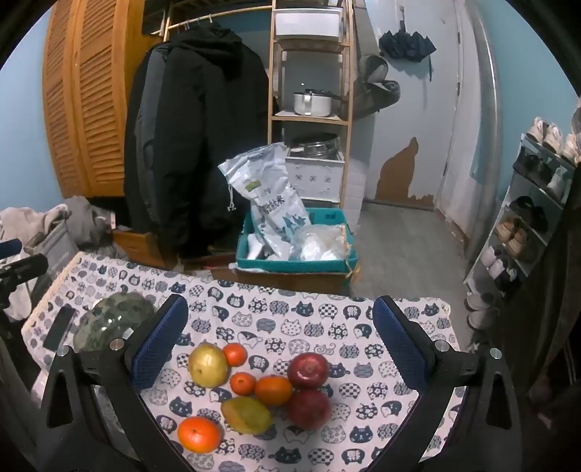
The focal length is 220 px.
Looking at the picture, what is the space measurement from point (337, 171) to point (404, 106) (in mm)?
1031

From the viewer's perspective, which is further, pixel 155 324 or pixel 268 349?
pixel 268 349

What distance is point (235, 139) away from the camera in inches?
25.75

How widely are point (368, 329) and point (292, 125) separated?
35.66 inches

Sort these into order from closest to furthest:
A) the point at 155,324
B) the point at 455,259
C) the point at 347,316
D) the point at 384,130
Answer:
1. the point at 155,324
2. the point at 347,316
3. the point at 455,259
4. the point at 384,130

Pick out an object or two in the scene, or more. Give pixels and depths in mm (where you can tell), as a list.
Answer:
- black phone-like slab (60, 327)
- bowl (116, 320): 416 mm

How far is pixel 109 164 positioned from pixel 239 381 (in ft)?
3.084

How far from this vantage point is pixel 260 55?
0.807 metres

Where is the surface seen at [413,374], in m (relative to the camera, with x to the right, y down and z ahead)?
(0.052, 0.054, 0.063)

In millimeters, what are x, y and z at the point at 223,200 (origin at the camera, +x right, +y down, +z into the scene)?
(-187, -112, 715)

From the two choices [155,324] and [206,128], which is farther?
[206,128]

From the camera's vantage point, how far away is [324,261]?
610 millimetres

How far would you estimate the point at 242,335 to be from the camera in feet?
1.337

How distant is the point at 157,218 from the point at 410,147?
1649 millimetres

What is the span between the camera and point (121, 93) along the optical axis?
0.531 metres

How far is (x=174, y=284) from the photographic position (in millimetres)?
495

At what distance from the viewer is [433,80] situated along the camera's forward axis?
1026mm

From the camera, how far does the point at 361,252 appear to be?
1.219 m
